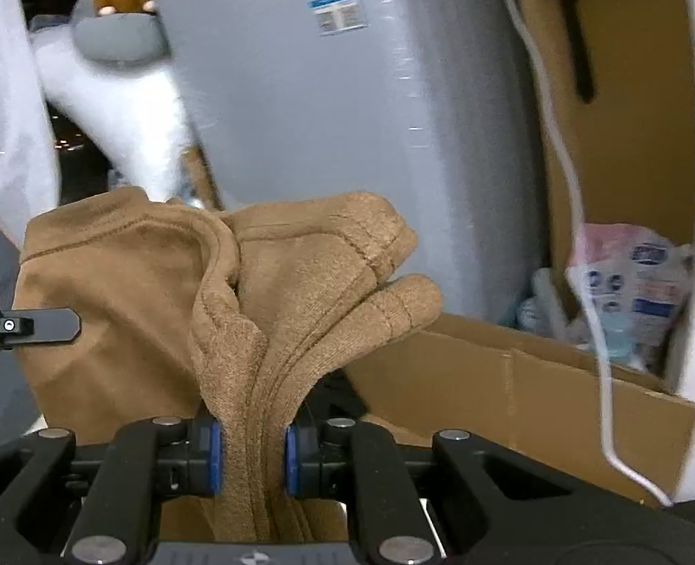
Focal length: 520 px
What distance is there between the surface at (58, 516) and the surface at (446, 247)?
(A) 64.6 centimeters (B) 109.4 centimeters
A

What is the distance between the camera and the surface at (506, 385)?
(A) 29.0 centimeters (B) 60.4 centimeters
B

Tell me the distance from the camera to the surface at (446, 247).
(A) 20.1 centimeters (B) 37.1 centimeters (C) 68.5 centimeters
C

